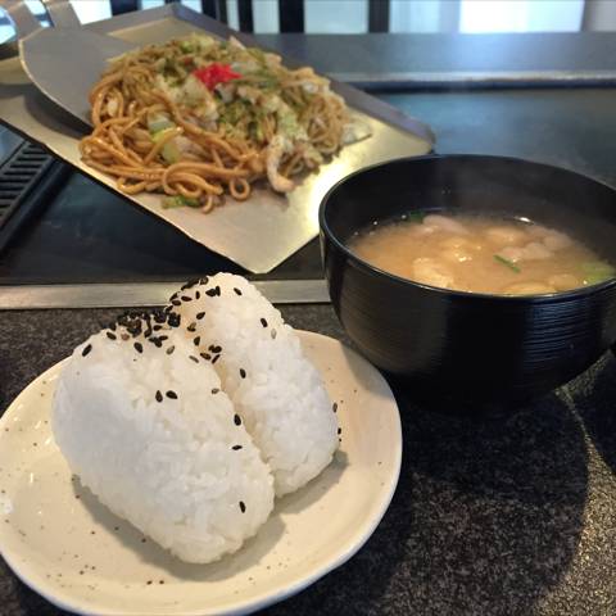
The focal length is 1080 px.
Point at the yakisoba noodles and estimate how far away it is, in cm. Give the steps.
Position in the image: (211, 121)
Endpoints: (93, 123), (362, 126)
Size in pixels = √((362 − 93)² + (126 − 123)²) = 269 px
Actual size ≈ 15.6 cm
Distance = focal length × actual size / size in pixels = 1080 × 15.6 / 269 = 62.6 cm
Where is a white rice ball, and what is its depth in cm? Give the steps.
Position in the image: (161, 442)
Endpoints: (84, 344), (243, 542)
Size in pixels = √((243 − 84)² + (542 − 344)²) = 254 px
Actual size ≈ 8.3 cm
Distance = focal length × actual size / size in pixels = 1080 × 8.3 / 254 = 35.3 cm
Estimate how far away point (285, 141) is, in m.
0.606
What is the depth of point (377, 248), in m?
0.429
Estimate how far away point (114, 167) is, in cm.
56.3
